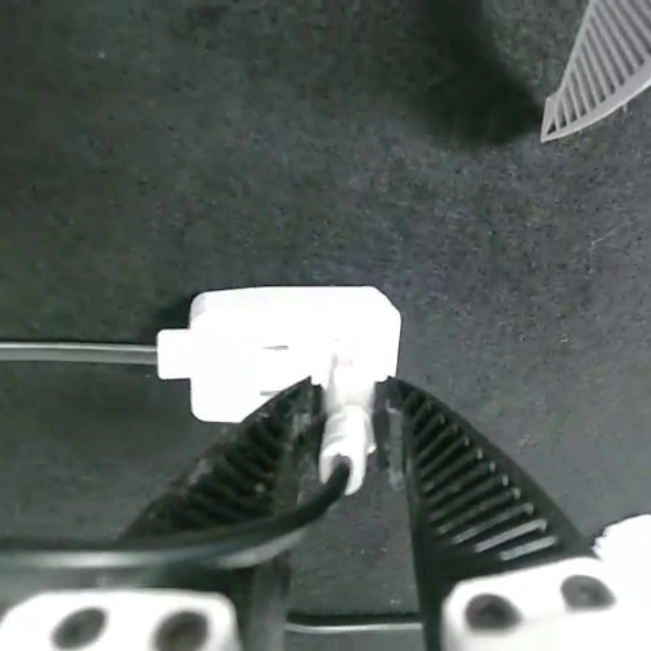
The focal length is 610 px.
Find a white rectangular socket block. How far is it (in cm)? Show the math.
Location: (250, 342)
Endpoints: (158, 362), (399, 340)
Apparent size = √((399 − 158)² + (362 − 340)²) = 242 px
True size ≈ 6.0 cm
Depth = focal length × true size ÷ apparent size = 610 × 6.0 ÷ 242 = 15.1 cm
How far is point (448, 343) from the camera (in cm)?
17.8
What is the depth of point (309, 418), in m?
0.123
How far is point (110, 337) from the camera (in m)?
0.149
